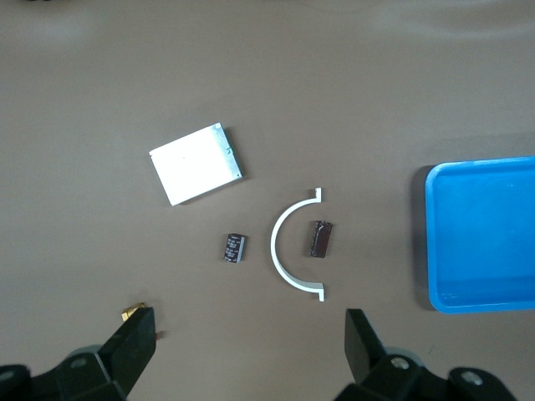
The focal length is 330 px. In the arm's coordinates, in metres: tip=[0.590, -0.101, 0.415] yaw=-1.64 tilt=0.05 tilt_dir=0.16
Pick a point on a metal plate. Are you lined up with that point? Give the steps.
Metal plate: at (196, 164)
Where the gripper would land: (267, 230)
Offset right in the picture ≈ -0.115 m
Offset up in the picture ≈ 0.117 m
Picture right, in the arm's axes = (cos(yaw), sin(yaw)) = (cos(-1.64), sin(-1.64)) = (-0.069, -0.998)
Picture up, in the arm's axes = (-sin(yaw), cos(yaw)) = (0.998, -0.069)
Move = offset right × picture right + offset up × picture up = -0.115 × (-0.069, -0.998) + 0.117 × (0.998, -0.069) = (0.125, 0.107) m
New position = tip + move = (0.590, -0.101) + (0.125, 0.107) = (0.715, 0.006) m
Distance to move = √(0.125² + 0.107²) = 0.165 m
Lined up (within 0.02 m)? 0.165 ≥ 0.02, so no
